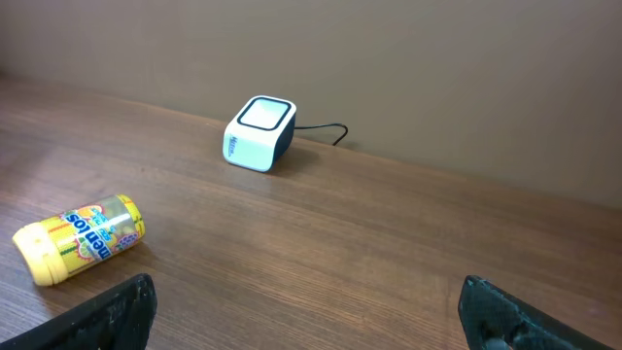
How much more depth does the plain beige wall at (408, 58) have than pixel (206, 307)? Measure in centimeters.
25.2 centimetres.

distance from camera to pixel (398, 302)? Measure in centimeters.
31.2 centimetres.

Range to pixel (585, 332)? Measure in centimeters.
30.4 centimetres.

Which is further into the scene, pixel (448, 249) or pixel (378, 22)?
Pixel (378, 22).

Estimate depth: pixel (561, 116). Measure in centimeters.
50.3 centimetres.

